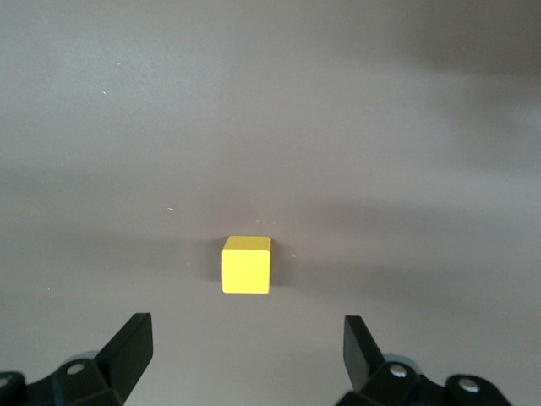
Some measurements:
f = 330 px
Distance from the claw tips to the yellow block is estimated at seventeen centimetres.
